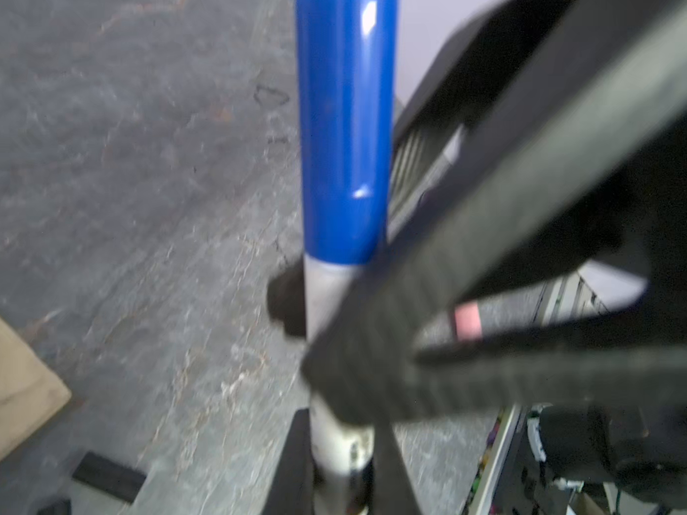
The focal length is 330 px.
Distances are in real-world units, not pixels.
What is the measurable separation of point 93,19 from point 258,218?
0.244 m

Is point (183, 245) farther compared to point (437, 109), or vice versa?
point (183, 245)

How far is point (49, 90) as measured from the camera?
0.255 m

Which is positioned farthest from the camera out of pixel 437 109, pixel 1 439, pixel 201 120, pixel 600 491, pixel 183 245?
pixel 600 491

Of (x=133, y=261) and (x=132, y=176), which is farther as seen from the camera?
(x=132, y=176)

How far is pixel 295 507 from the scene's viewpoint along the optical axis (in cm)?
5.8

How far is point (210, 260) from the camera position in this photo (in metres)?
0.267

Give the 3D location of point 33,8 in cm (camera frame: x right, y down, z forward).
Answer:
(-27.6, -20.7, 27.6)

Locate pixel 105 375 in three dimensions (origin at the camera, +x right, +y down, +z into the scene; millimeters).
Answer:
(-146, 68, 204)

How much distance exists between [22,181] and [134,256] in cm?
8.7

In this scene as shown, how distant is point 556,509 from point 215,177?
1.401ft

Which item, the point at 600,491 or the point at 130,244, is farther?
the point at 600,491

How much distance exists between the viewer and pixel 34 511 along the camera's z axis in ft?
0.555

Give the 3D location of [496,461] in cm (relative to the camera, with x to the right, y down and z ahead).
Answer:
(14.1, 17.7, 32.5)

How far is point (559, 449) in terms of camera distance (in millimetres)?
324

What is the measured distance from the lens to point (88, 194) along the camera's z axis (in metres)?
0.240

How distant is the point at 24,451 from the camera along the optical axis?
0.573 feet

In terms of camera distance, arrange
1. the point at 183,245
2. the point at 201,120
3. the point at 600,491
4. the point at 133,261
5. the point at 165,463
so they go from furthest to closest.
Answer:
the point at 600,491 → the point at 201,120 → the point at 183,245 → the point at 133,261 → the point at 165,463

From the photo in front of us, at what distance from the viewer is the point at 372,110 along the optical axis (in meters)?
0.047

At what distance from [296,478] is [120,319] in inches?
8.27

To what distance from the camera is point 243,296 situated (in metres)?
0.268

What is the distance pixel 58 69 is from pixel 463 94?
0.350 metres

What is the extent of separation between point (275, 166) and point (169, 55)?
0.155m
